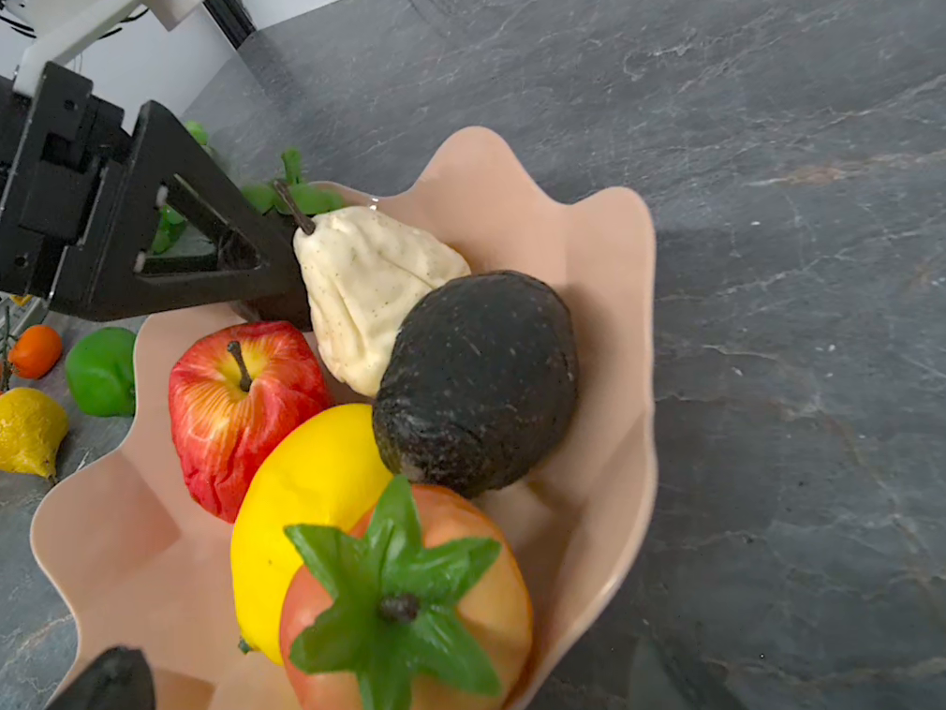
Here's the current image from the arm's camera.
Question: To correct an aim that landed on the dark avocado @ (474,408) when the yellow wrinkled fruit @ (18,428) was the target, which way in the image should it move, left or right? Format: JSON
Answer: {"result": "left"}

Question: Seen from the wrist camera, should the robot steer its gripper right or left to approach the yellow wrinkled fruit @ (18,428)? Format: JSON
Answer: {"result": "left"}

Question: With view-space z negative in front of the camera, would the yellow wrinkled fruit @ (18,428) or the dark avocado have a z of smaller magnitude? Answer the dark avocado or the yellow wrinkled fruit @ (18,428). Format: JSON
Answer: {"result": "the dark avocado"}

